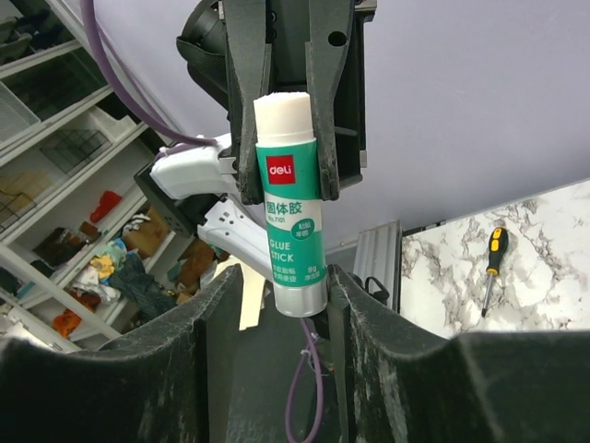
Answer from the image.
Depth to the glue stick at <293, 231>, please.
Around 11.7 cm.

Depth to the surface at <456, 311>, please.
Around 53.4 cm.

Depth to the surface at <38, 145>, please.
Around 201.8 cm.

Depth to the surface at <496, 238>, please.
Around 55.9 cm.

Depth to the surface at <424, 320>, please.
Around 55.5 cm.

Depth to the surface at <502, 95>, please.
Around 56.5 cm.

